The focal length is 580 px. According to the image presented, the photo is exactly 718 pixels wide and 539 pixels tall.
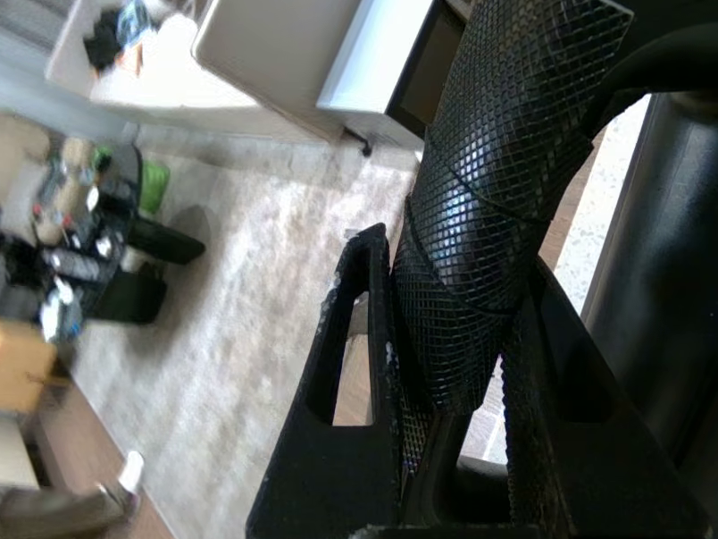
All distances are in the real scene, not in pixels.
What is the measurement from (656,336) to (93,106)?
4.170 metres

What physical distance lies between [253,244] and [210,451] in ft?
2.622

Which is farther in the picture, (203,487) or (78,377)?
(78,377)

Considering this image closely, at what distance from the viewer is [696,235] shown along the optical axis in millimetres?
104

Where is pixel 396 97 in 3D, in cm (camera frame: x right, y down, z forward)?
(10.2, -45.5, 153.6)

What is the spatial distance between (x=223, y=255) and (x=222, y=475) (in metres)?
0.911

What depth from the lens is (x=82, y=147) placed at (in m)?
3.067

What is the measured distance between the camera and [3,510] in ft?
6.804

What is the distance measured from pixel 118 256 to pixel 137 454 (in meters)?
0.845

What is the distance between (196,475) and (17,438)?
169.4 cm

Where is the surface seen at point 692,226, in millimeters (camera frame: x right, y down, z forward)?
(62, -8, 104)

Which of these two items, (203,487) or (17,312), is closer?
(203,487)

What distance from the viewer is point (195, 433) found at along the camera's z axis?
2187mm

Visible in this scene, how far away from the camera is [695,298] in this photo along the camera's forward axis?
0.350 feet

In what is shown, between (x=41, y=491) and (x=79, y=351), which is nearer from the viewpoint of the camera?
(x=41, y=491)

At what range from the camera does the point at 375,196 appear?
189.2 cm

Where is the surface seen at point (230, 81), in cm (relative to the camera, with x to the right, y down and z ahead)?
(-34.9, -51.7, 161.5)

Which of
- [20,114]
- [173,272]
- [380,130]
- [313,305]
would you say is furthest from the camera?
[20,114]

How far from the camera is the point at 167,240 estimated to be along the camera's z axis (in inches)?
98.82

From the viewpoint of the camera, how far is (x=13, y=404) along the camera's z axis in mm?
3026

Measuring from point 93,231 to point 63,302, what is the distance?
1.011 ft

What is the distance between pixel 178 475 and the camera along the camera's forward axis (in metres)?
2.180

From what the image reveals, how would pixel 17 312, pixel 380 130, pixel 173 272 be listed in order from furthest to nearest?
pixel 17 312, pixel 173 272, pixel 380 130
